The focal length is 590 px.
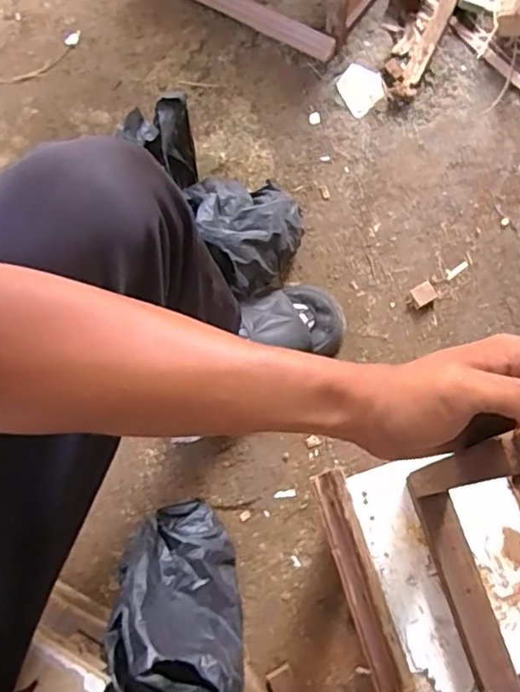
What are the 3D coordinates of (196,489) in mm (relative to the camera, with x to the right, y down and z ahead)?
(-80, 187, 828)

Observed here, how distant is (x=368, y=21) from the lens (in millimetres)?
1022

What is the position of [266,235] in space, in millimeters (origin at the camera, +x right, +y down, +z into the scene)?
(13, -154, 778)

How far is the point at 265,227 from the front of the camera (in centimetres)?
77.4

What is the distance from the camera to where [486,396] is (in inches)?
10.75

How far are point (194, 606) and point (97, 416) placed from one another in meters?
0.49

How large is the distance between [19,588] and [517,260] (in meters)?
0.77

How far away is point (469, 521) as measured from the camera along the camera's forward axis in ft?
1.63

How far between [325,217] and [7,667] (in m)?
0.70

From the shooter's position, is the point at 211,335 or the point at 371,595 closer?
the point at 211,335

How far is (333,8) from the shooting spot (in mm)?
963

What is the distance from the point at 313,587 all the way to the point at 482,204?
623 millimetres

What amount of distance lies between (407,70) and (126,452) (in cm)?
78.1

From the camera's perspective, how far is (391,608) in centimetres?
48.8

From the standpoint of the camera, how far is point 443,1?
101.2 cm

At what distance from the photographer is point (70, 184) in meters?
0.36

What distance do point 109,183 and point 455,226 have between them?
0.69 metres

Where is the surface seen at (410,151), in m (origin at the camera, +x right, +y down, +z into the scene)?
(0.260, -0.336, 0.950)

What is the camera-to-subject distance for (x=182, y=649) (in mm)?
640

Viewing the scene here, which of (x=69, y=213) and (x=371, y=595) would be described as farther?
(x=371, y=595)
